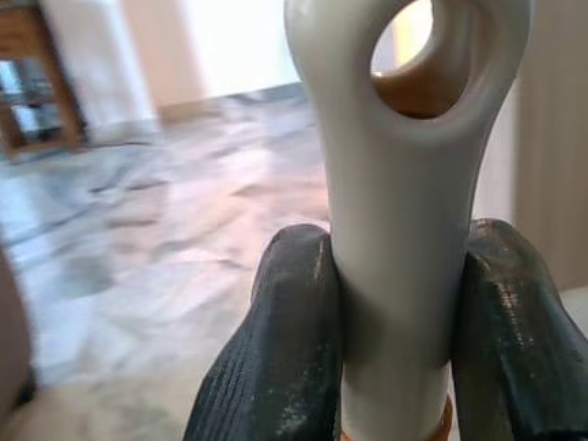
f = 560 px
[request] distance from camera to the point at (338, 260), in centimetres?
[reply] That's 8.0 centimetres.
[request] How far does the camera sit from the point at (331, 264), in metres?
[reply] It's 0.080 metres away.
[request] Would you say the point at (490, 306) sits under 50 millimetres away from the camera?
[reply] no
